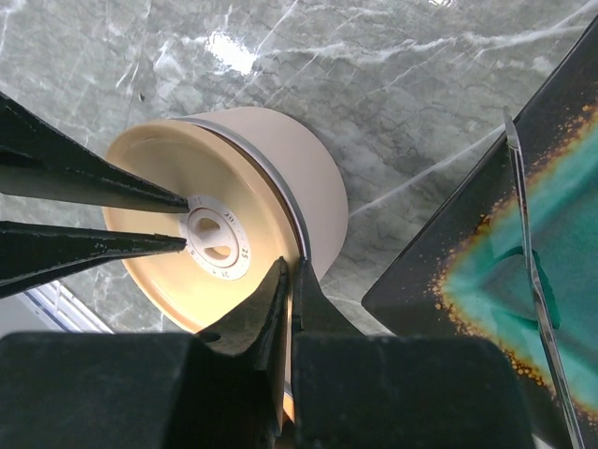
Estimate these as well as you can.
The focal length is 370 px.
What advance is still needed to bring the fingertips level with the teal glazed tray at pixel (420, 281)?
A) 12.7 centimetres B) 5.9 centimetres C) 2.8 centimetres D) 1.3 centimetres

D) 1.3 centimetres

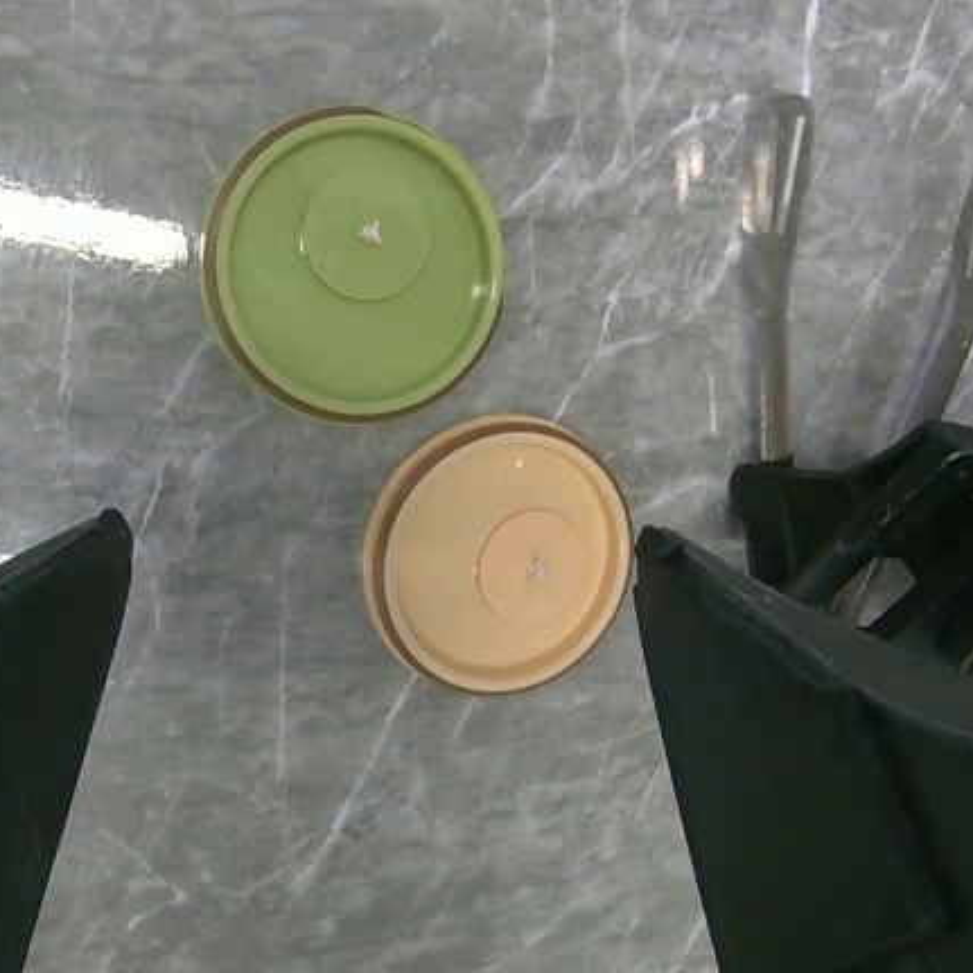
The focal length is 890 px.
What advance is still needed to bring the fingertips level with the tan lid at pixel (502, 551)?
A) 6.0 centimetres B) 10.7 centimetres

B) 10.7 centimetres

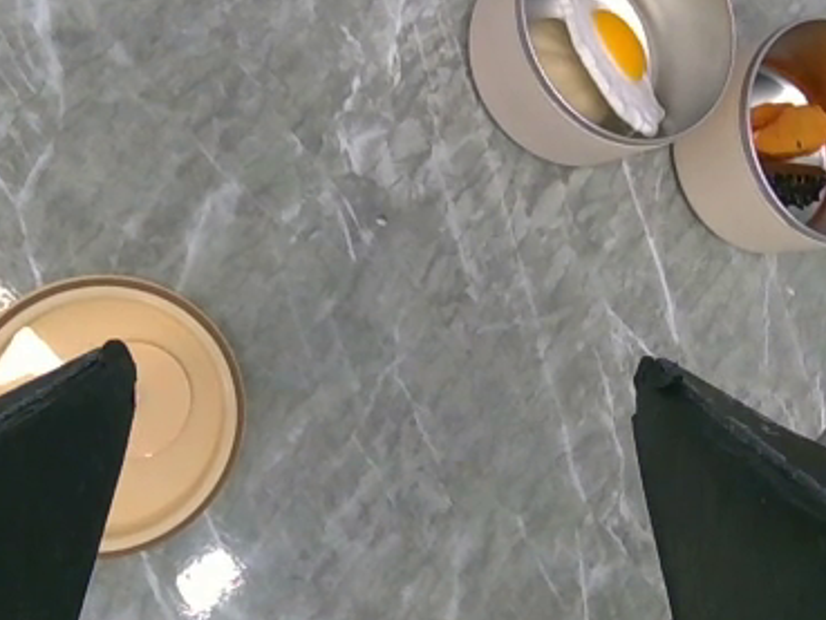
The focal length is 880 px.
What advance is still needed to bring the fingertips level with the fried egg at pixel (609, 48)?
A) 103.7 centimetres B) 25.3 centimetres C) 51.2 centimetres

B) 25.3 centimetres

